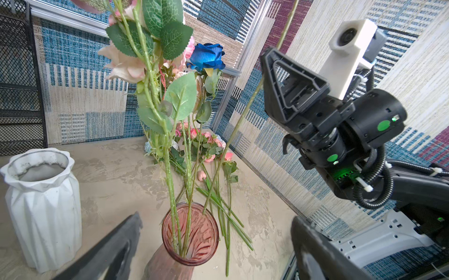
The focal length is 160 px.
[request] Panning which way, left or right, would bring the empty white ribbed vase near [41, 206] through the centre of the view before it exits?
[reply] Left.
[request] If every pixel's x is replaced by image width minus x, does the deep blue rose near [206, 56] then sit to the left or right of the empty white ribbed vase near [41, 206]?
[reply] Left.
